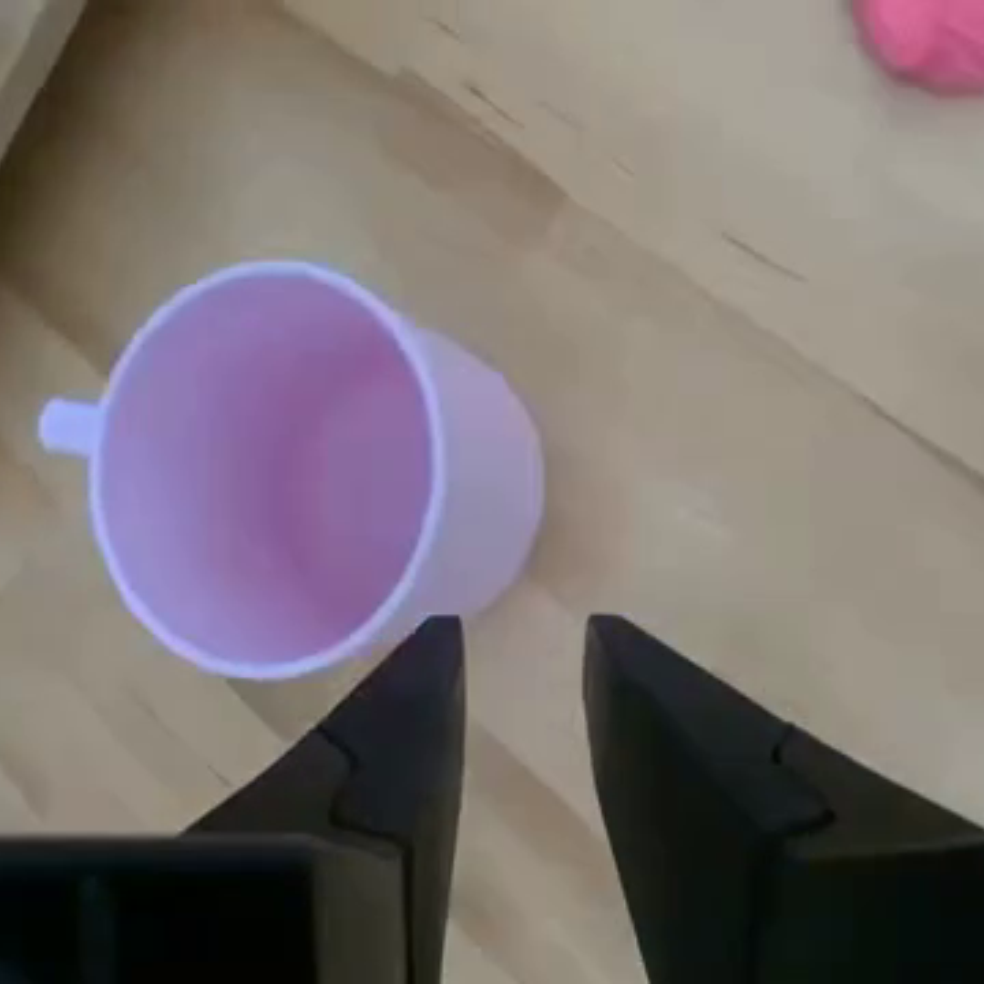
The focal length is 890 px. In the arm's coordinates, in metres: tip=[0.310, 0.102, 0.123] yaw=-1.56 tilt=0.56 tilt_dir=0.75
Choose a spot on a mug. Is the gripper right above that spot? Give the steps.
Mug: pixel (312, 468)
Spot straight below the gripper: (691, 591)
Error right in the image ≈ -0.109 m
Error up in the image ≈ 0.035 m
Image right, in the arm's axes = (cos(yaw), sin(yaw)) = (cos(-1.56), sin(-1.56)) = (0.011, -1.000)
Image up, in the arm's axes = (-sin(yaw), cos(yaw)) = (1.000, 0.011)
Move = error right · image right + error up · image up = -0.109 · (0.011, -1.000) + 0.035 · (1.000, 0.011) = (0.034, 0.109) m
New position = tip + move = (0.310, 0.102) + (0.034, 0.109) = (0.344, 0.211) m
Distance to move = √(0.034² + 0.109²) = 0.114 m
Lined up (within 0.02 m)? 0.114 ≥ 0.02, so no
